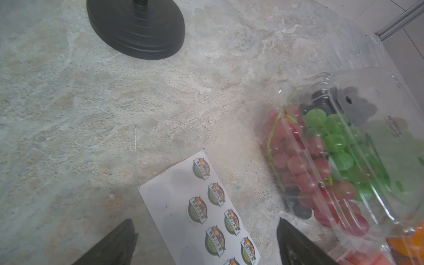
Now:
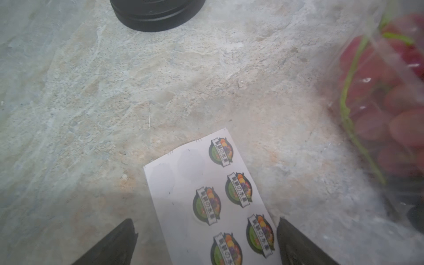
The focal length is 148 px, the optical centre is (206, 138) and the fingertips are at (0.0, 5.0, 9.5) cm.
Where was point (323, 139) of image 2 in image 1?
[257, 165]
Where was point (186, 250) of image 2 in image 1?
[186, 246]
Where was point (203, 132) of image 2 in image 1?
[183, 156]
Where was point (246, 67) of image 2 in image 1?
[213, 109]
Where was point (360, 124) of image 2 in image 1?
[275, 158]
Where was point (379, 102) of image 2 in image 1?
[283, 148]
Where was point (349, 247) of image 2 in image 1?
[268, 230]
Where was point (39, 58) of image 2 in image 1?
out of view
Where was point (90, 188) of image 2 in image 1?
[70, 210]
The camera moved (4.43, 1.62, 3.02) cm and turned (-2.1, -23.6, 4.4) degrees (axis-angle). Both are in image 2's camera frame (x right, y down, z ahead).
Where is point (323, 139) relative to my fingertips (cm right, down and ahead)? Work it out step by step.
In image 1: (257, 165)
Lens distortion: small
Corrected for the turn = (257, 165) rotated by (2.1, 23.6, -4.4) degrees = (344, 158)
Parallax in x = 344 - 323 = 21 px
Pixels from centre = 344 - 206 = 138 px
Depth = (focal length * move right - pixels from centre * move ahead) / parallax = (148 * 4.43 - 138 * 3.02) / 21 = (655.64 - 416.76) / 21 = 238.88 / 21 = 11.4 cm
Right of the camera = (x - centre x) * depth / focal length = (323 - 206) * 11.4 / 148 = 9.0 cm
Down from the camera = (y - centre y) * depth / focal length = (139 - 138) * 11.4 / 148 = 0.1 cm
Offset = (right, down, depth) - fingertips = (9.0, 0.1, 11.4) - (0.0, 5.0, 9.5) = (9.0, -4.9, 1.9) cm
Between the fingers? no
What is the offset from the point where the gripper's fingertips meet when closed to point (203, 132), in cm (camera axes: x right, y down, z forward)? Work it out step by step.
In image 1: (183, 156)
Lens distortion: small
Corrected for the turn = (183, 156) rotated by (2.1, 23.6, -4.4) degrees = (246, 150)
Parallax in x = 246 - 203 = 43 px
Pixels from centre = 246 - 206 = 40 px
Depth = (focal length * move right - pixels from centre * move ahead) / parallax = (148 * 4.43 - 40 * 3.02) / 43 = (655.64 - 120.8) / 43 = 534.84 / 43 = 12.4 cm
Right of the camera = (x - centre x) * depth / focal length = (203 - 206) * 12.4 / 148 = -0.3 cm
Down from the camera = (y - centre y) * depth / focal length = (132 - 138) * 12.4 / 148 = -0.5 cm
Offset = (right, down, depth) - fingertips = (-0.3, -0.5, 12.4) - (0.0, 5.0, 9.5) = (-0.3, -5.5, 2.9) cm
Between the fingers? no
